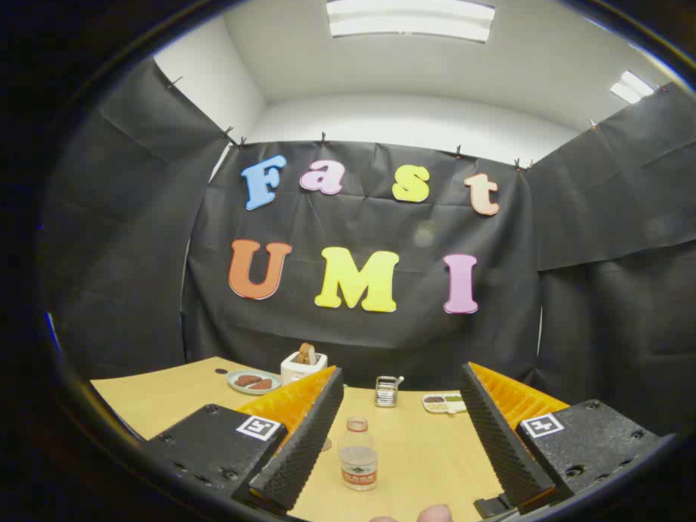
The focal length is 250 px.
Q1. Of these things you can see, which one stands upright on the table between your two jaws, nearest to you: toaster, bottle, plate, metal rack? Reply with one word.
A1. Bottle

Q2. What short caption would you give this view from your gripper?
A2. Gripper facing a tabletop breakfast scene

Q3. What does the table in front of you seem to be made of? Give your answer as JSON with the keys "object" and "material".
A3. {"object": "table", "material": "wood"}

Q4. The small metal rack located at x=386, y=391: less than 200 centimeters from camera? Return a boolean.
A4. true

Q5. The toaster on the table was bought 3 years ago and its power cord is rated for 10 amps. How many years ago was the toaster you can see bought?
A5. The toaster was bought 3 years ago.

